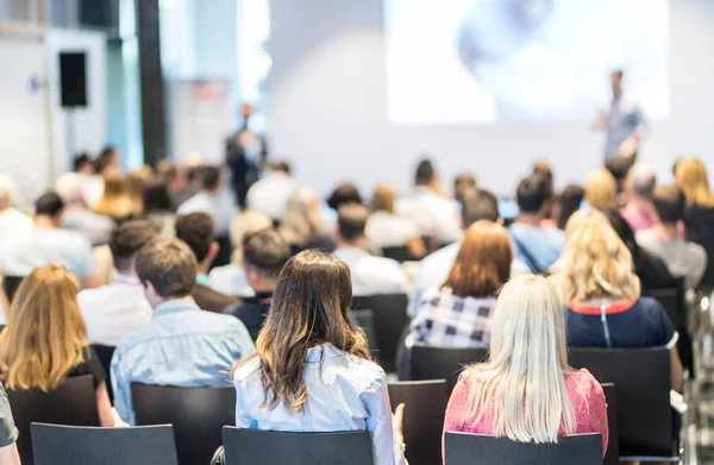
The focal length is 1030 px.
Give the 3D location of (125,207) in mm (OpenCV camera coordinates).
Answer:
(-1732, -187, 7703)

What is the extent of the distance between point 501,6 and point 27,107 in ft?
17.1

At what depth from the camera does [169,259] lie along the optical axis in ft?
12.0

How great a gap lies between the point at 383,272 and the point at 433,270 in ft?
1.93

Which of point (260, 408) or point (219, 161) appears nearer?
point (260, 408)

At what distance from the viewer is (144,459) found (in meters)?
2.79

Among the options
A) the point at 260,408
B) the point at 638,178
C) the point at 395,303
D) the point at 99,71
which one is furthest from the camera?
the point at 99,71

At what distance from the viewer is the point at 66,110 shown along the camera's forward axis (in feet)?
40.0

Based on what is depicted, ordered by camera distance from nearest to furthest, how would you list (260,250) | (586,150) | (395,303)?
(260,250) < (395,303) < (586,150)

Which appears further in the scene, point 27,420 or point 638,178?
point 638,178

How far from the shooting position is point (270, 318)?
275 centimetres

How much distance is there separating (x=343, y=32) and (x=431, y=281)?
294 inches

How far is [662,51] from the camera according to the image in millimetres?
10781

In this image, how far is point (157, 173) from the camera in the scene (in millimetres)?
9258

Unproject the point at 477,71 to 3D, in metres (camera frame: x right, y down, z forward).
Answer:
(1.33, -1.77, 11.31)

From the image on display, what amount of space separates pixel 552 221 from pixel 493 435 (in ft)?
13.3

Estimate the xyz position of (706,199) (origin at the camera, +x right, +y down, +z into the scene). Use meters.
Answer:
(2.20, -0.21, 6.47)

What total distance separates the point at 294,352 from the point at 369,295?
259 cm

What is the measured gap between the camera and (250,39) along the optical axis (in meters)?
15.7

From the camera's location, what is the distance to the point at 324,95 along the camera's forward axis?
1211cm

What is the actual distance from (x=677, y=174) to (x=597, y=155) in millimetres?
4608

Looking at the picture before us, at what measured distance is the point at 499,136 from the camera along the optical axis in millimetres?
11523

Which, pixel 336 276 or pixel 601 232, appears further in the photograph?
pixel 601 232
